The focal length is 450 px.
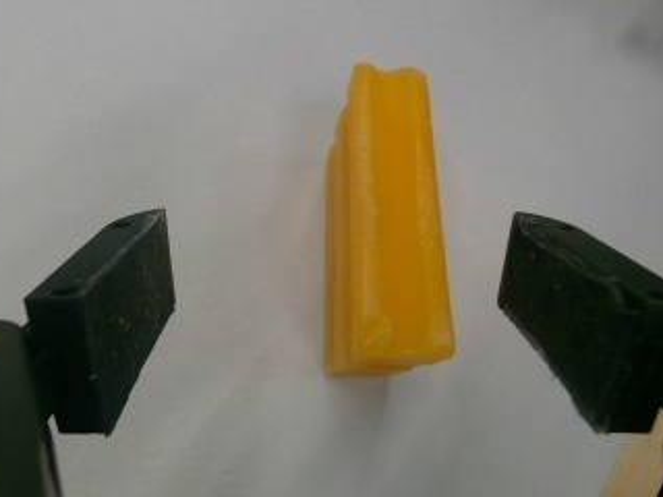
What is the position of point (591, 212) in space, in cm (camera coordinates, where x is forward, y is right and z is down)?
(24.6, 13.8, -1.9)

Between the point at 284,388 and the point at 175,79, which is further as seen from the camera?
the point at 175,79

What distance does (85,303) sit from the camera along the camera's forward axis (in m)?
0.07

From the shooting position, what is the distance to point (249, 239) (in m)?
0.21

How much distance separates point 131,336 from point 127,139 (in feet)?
0.54

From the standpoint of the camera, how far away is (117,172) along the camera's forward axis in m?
0.21

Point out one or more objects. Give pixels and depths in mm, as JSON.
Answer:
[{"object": "yellow bar", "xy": [386, 224], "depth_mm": 145}]

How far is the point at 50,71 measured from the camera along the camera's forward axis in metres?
0.23

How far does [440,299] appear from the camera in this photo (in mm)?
139

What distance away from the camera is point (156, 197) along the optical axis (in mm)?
208

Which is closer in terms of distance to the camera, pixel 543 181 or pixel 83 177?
pixel 83 177

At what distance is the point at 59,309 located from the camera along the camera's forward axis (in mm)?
67

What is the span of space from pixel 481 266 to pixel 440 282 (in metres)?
0.09

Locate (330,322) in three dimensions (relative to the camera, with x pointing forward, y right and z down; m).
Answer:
(0.185, -0.001, 0.030)

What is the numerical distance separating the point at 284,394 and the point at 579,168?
0.658 ft

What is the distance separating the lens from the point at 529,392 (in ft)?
0.67

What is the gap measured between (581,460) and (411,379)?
79 millimetres

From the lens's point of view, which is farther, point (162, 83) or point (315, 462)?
point (162, 83)
